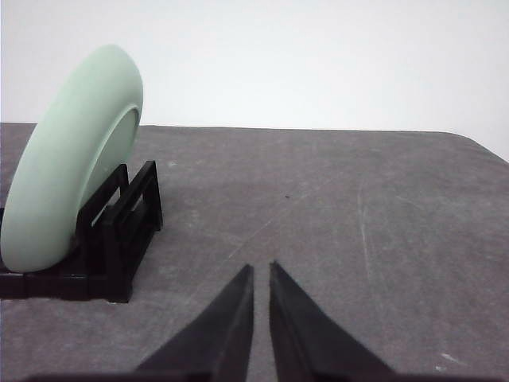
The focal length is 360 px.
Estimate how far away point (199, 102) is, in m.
0.698
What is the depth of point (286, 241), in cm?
37.9
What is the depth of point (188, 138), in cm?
64.8
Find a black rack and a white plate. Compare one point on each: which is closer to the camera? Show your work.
Black rack: at (114, 234), depth ≈ 26.9 cm
White plate: at (83, 137), depth ≈ 23.0 cm
Comparison: 23.0 < 26.9
Closer: white plate
